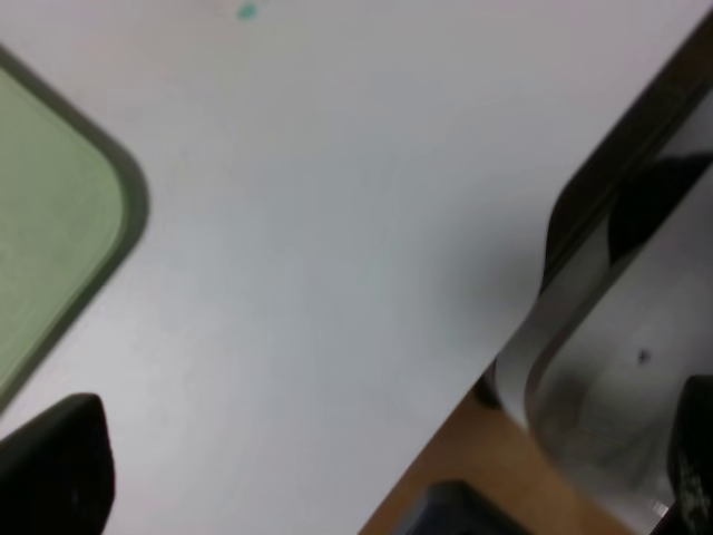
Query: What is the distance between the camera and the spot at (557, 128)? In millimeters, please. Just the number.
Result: 302
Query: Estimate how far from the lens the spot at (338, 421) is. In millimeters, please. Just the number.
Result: 315
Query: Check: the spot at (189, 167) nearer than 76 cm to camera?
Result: Yes.
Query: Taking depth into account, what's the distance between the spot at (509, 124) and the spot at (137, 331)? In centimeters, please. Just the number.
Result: 19.5
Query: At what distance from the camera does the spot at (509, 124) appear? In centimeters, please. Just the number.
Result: 30.3
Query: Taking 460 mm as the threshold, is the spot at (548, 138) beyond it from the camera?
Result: No.
